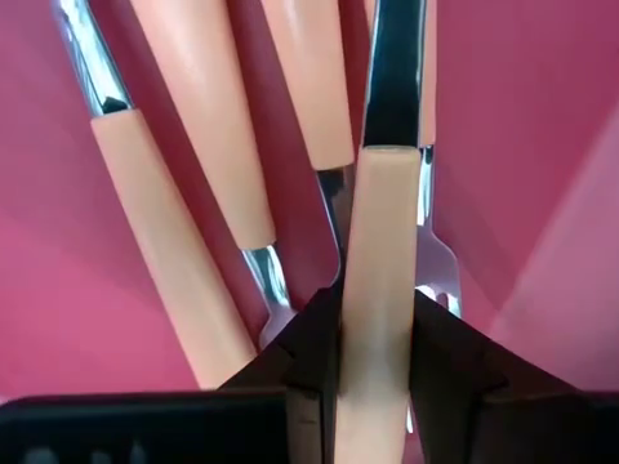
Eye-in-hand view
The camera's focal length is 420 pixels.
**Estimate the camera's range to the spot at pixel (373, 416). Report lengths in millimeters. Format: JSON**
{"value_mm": 86}

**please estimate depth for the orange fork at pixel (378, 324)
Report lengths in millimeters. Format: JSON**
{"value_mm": 84}

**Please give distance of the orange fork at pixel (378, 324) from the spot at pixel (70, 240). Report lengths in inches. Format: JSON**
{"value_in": 3.4}

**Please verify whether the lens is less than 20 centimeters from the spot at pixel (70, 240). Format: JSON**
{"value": true}

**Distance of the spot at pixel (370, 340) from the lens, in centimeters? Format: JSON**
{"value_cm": 8.4}

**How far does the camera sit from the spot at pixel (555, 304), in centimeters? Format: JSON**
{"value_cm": 12.4}

